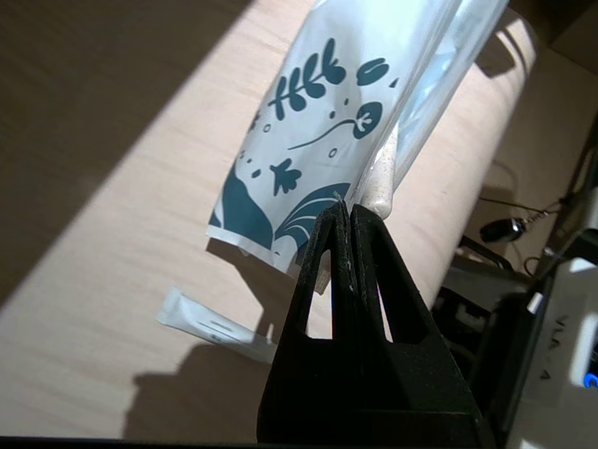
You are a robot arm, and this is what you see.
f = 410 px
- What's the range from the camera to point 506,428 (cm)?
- 34.4cm, roughly.
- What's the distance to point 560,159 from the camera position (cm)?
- It's roughly 126.5cm from the lens.
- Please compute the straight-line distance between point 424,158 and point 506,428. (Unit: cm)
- approx 25.3cm
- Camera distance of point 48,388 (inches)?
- 7.7in, roughly.
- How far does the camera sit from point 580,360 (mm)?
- Around 312mm.
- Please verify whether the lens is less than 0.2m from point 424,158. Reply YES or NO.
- NO.
